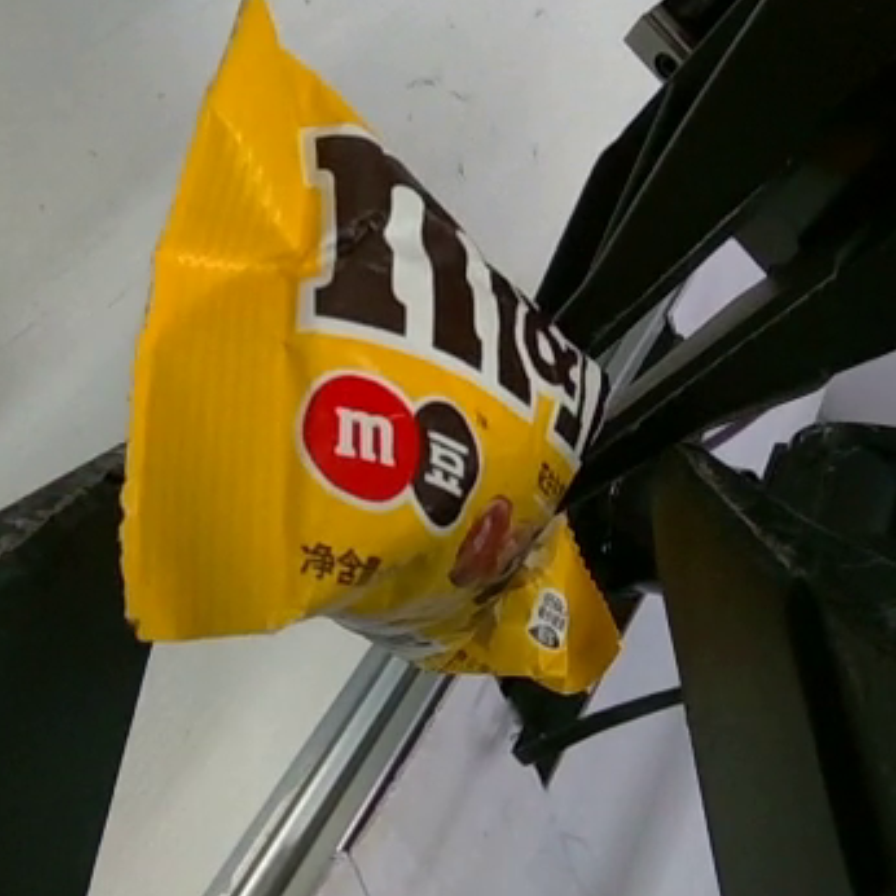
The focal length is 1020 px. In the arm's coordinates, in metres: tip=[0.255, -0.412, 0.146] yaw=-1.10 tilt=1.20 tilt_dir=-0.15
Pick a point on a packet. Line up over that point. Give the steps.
Packet: pixel (337, 444)
Where the gripper would land: (410, 463)
Error right in the picture ≈ -0.041 m
Error up in the picture ≈ 0.008 m
Picture right, in the arm's axes = (cos(yaw), sin(yaw)) = (cos(-1.10), sin(-1.10)) = (0.454, -0.891)
Picture up, in the arm's axes = (-sin(yaw), cos(yaw)) = (0.891, 0.454)
Move = error right × picture right + error up × picture up = -0.041 × (0.454, -0.891) + 0.008 × (0.891, 0.454) = (-0.011, 0.040) m
Target = tip + move = (0.255, -0.412) + (-0.011, 0.040) = (0.244, -0.372) m
Length of the move = √((-0.011)² + 0.040²) = 0.041 m
Already lined up (within 0.02 m)? 0.041 ≥ 0.02, so no
